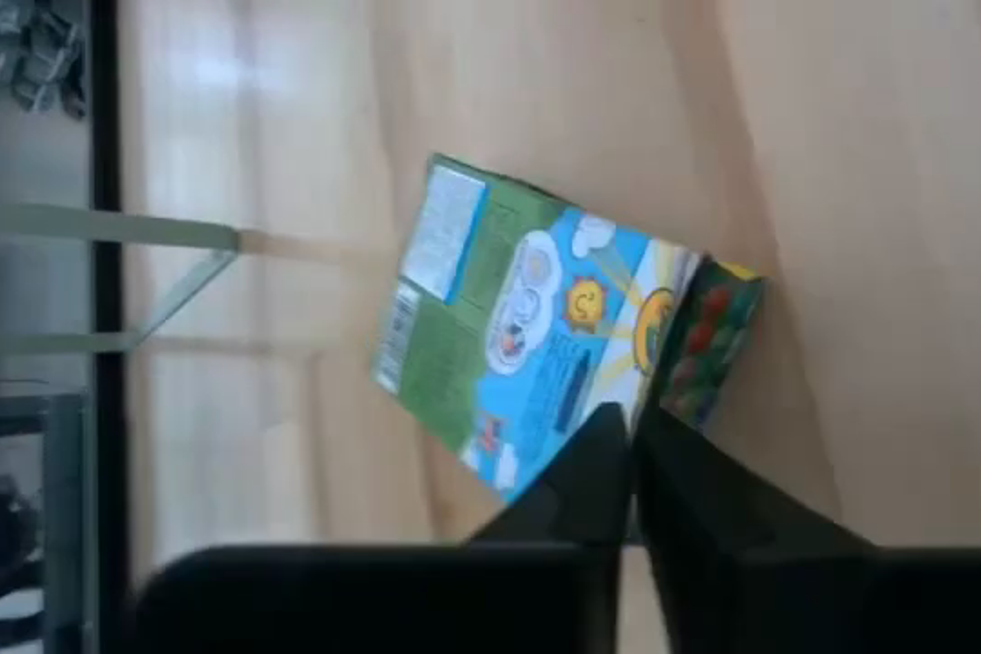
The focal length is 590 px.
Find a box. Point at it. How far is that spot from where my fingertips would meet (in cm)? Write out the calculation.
Where the fingertips would meet: at (631, 435), depth ≈ 11.0 cm
Box: at (533, 311), depth ≈ 13.3 cm
Forward = object depth − fingertip depth = 13.3 − 11.0 = 2.3 cm
Right of the fingertips ≈ -2.0 cm
Down from the fingertips ≈ -2.4 cm
Straight-line distance = √(forward² + right² + down²) = √(2.3² + (-2.0)² + (-2.4)²) = 3.9 cm
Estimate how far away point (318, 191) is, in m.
0.27
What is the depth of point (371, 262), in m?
0.24
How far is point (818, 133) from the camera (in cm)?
12.5
